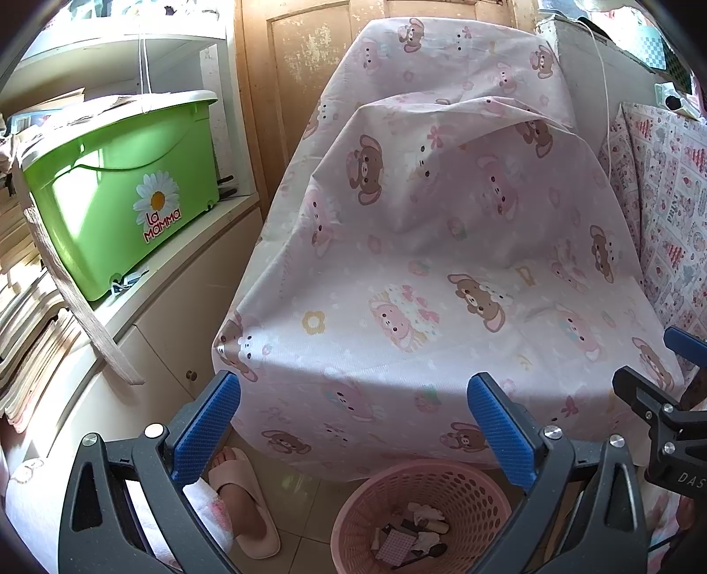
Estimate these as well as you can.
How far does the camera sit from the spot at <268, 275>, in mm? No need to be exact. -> 271 mm.
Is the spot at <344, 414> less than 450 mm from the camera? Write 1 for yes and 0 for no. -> 1
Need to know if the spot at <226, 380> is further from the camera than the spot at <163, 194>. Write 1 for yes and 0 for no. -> 0
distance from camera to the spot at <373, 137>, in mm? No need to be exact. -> 328 mm.
